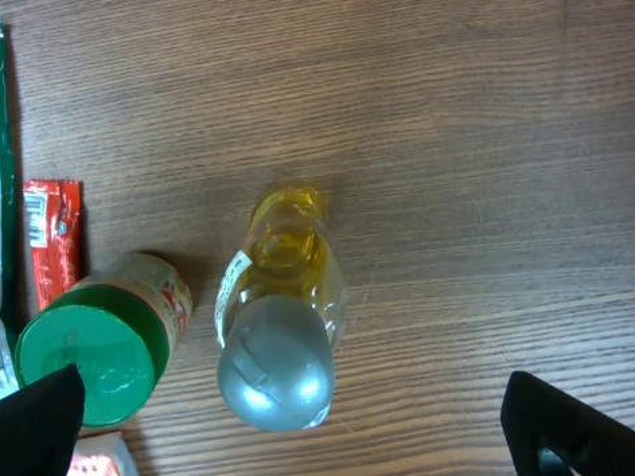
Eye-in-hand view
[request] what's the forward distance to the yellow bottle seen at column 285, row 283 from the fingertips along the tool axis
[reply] 4.8 centimetres
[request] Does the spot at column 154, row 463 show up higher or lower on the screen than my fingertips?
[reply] Lower
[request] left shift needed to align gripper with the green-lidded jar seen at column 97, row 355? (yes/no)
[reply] Yes
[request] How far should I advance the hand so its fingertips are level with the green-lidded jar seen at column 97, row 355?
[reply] 8.7 centimetres
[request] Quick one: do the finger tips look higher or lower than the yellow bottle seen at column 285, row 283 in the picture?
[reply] Lower
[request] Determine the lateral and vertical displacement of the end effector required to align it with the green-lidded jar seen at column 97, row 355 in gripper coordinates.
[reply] Left 9.1 centimetres and down 6.4 centimetres
